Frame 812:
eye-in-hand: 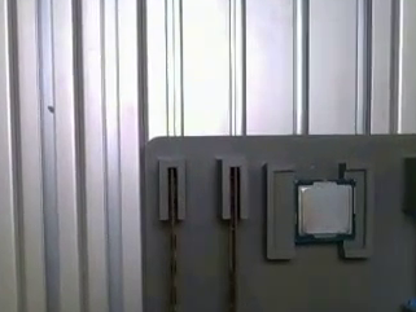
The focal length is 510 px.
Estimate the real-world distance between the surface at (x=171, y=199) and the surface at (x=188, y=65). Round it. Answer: 8cm
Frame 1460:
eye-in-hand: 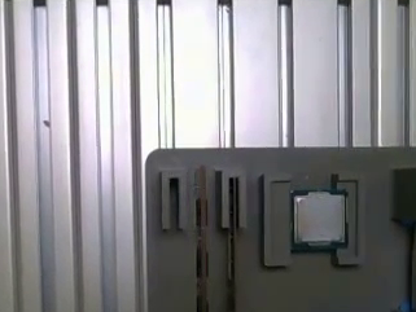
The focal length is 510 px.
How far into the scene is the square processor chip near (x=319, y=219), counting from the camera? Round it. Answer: 32cm
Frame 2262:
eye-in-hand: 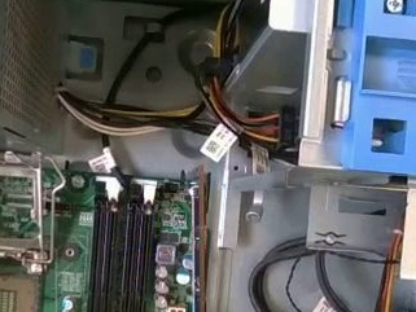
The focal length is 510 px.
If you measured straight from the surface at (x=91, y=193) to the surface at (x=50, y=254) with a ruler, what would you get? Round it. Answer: 4cm
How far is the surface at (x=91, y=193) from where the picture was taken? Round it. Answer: 30cm
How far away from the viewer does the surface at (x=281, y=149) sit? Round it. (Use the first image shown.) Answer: 32cm
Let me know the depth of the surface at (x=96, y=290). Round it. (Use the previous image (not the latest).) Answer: 32cm
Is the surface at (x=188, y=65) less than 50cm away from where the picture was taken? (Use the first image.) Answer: yes
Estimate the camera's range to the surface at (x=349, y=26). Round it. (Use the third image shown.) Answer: 18cm
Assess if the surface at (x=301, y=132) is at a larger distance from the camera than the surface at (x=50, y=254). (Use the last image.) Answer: no
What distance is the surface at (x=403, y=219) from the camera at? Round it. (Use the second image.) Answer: 33cm
